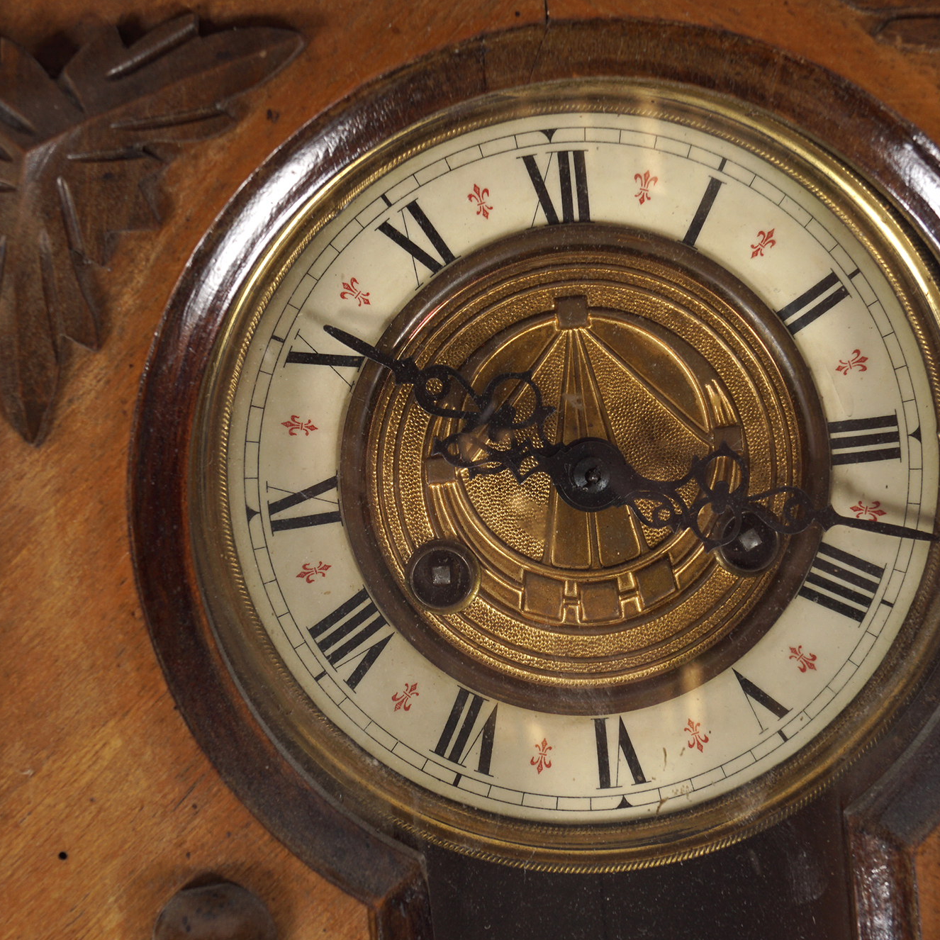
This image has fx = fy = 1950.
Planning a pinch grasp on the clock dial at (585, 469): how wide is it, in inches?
6.0 in
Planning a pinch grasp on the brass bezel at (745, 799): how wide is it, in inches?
6.3 in
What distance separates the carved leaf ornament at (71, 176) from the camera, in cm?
35.0 cm
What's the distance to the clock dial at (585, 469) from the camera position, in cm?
38.3 cm
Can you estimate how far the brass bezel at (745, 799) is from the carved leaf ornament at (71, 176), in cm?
18.0 cm
